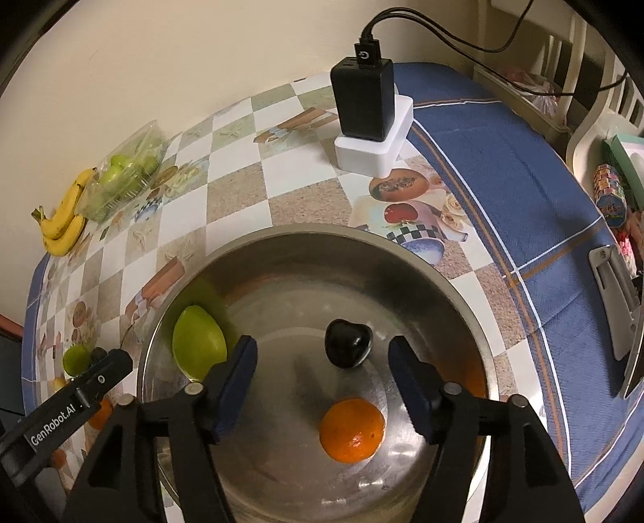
Is the horizontal gap from the green fruit at (197, 336) to the left edge bigger than half the image width? Return JSON.
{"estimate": "no"}

If the black charger had been mistakenly moved to exactly where the green fruit at (197, 336) is, which way would it need to go back in the image, right or left? Return JSON.
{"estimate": "right"}

